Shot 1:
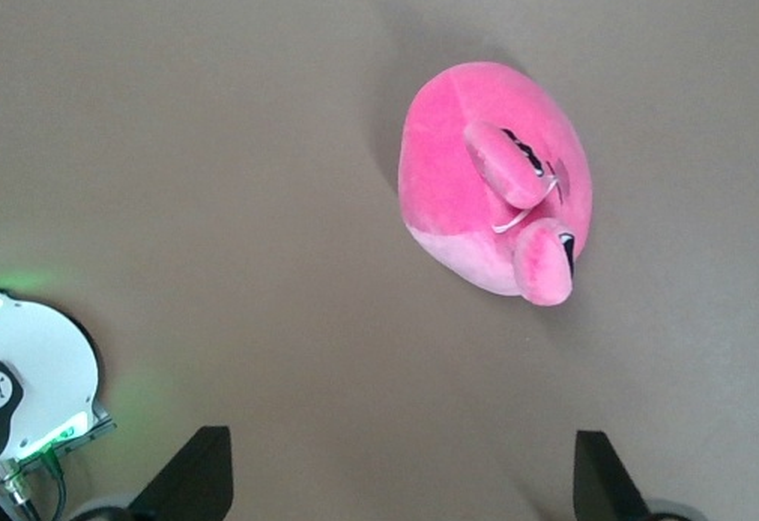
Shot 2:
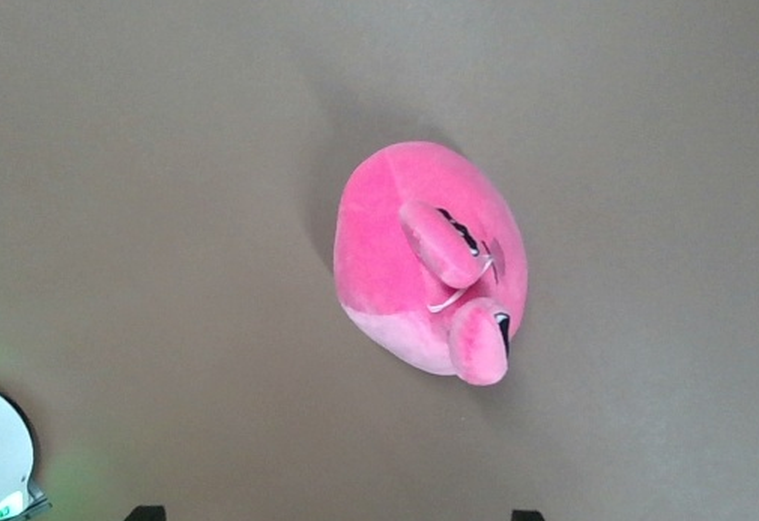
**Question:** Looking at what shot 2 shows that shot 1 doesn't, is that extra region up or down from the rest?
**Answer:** up

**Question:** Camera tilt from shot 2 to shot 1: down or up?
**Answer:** down

